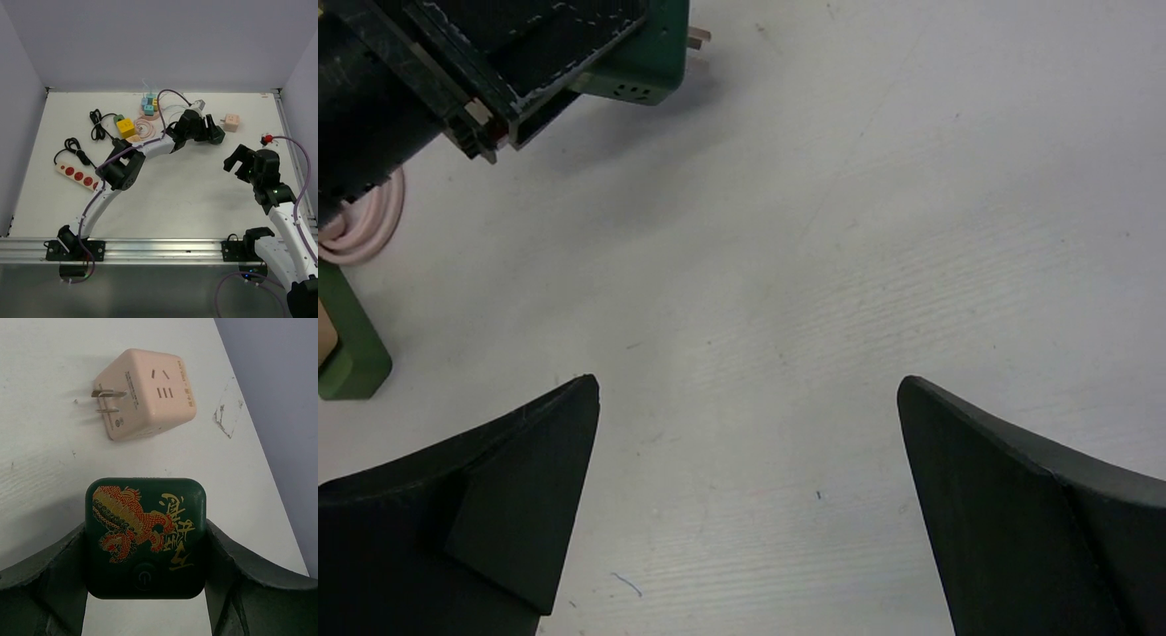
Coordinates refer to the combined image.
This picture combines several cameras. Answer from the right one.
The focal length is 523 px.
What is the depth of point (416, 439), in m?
0.386
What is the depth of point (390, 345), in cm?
40.3
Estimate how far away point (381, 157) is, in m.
0.213
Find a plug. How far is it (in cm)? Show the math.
Pixel: (650, 59)
Endpoints: (624, 41), (676, 89)
Size in pixels = √((676 − 624)² + (89 − 41)²) = 71 px
Actual size ≈ 3.2 cm
Depth = focal length × actual size ÷ size in pixels = 523 × 3.2 ÷ 71 = 23.6 cm
